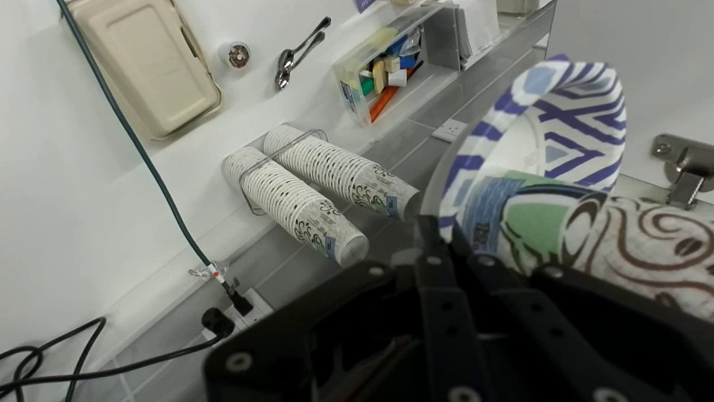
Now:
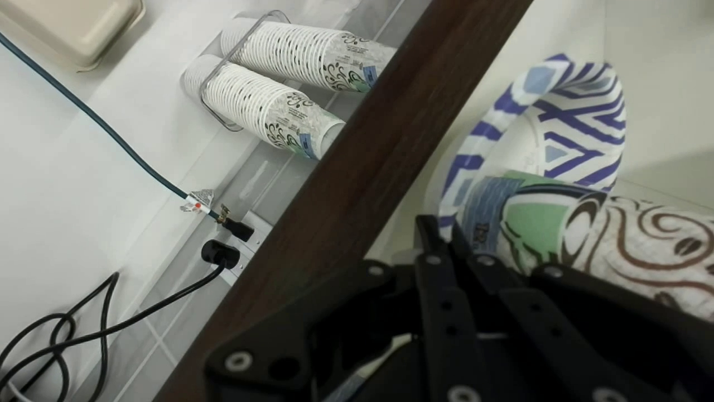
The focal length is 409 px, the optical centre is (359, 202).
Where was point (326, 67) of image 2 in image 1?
[355, 186]
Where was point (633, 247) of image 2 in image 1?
moved
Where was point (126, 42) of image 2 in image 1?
[194, 125]
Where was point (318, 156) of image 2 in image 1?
[337, 259]
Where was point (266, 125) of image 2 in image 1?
[297, 221]
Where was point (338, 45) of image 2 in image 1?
[370, 173]
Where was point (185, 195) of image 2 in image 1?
[208, 263]
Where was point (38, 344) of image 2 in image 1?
[3, 372]
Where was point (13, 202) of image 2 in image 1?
[44, 232]
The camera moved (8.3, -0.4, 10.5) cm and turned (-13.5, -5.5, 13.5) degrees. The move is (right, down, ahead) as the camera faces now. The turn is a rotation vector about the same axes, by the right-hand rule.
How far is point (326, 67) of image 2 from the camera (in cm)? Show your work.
In image 1: (355, 186)
Lens distortion: small
With the camera's turn undone = (355, 186) rotated by (13.5, 5.5, -13.5) degrees = (379, 84)
Shift in x = 379 - 326 = 53 px
Pixels from centre = 379 - 359 = 20 px
Depth = (focal length × move right - pixels from centre × move ahead) / shift = (409 × 8.3 - 20 × 10.5) / 53 = (3394.7 - 210) / 53 = 3184.7 / 53 = 60.1 cm
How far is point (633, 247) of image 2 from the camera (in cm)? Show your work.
In image 1: it moved, so can't triangulate
Estimated depth ≈ 13.5 cm
